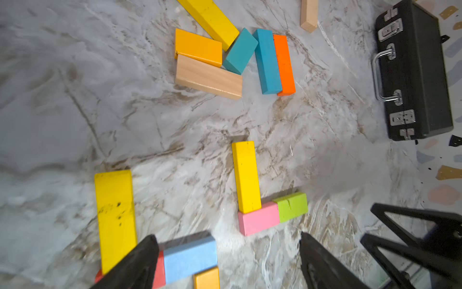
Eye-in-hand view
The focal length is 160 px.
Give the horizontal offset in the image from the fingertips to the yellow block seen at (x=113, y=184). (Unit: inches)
4.4 in left, roughly.
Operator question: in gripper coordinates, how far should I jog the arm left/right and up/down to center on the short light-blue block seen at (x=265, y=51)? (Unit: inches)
Move the gripper 2.3 in right and 4.0 in up.
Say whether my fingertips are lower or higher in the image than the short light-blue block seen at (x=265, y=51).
In the image, the fingertips appear lower than the short light-blue block seen at (x=265, y=51).
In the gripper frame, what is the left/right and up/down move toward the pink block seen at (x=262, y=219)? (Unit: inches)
In the gripper frame, pointing the fingers straight at the pink block seen at (x=262, y=219) calls for a shift of 1.9 in right and 3.7 in down.
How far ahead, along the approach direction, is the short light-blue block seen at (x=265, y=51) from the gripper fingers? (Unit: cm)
22.4 cm or so.
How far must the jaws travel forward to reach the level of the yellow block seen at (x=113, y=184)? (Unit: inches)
That'd be 2.6 in.
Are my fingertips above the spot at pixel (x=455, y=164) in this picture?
No.
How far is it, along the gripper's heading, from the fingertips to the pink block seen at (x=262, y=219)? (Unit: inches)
Approximately 3.9 in.
